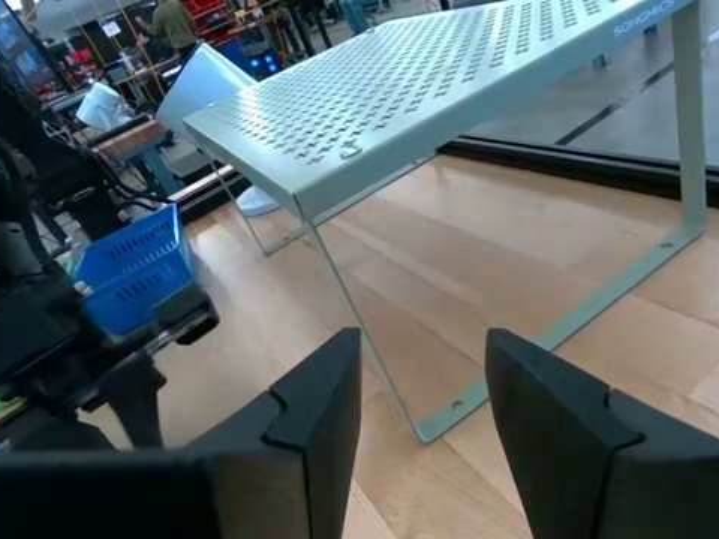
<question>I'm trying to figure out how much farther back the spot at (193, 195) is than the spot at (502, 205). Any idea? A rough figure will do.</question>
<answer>0.31 metres</answer>
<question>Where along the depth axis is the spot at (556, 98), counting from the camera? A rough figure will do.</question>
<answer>2.65 metres</answer>
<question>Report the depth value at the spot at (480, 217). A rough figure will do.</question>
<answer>0.42 metres</answer>
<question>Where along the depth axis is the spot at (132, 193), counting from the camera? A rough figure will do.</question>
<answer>0.67 metres</answer>
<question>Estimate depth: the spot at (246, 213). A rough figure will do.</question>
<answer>0.62 metres</answer>
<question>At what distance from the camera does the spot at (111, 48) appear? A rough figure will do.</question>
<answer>4.32 metres</answer>
